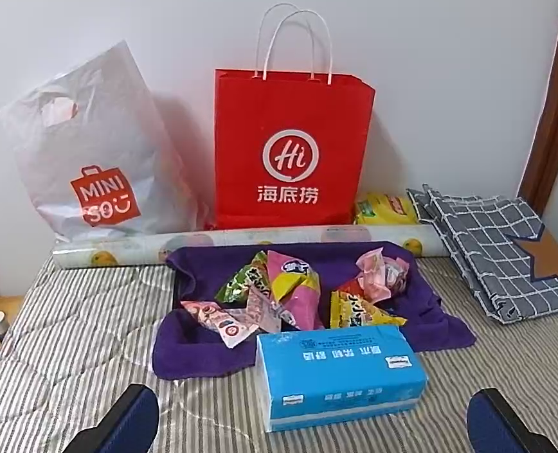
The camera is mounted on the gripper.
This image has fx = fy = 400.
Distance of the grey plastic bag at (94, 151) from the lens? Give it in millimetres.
about 500 millimetres
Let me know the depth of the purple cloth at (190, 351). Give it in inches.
about 15.3 inches
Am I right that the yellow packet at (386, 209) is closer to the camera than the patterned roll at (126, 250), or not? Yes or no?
no
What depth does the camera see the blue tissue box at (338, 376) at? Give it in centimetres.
about 33.7 centimetres
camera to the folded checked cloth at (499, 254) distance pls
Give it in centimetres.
about 61.4 centimetres
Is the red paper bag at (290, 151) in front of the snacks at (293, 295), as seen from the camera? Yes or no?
no
